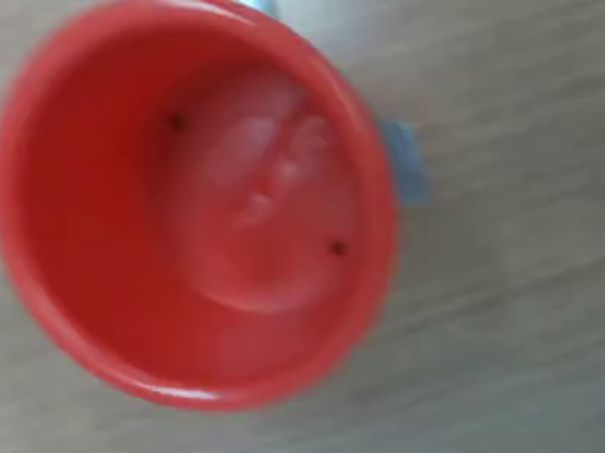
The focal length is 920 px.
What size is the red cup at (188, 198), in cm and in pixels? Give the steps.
Real size ≈ 9.7 cm
Edges: (27, 61), (355, 340)
Apparent size = √((355 - 27)² + (340 - 61)²) = 431 px
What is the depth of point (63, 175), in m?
0.24
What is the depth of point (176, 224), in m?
0.28
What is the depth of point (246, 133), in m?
0.28
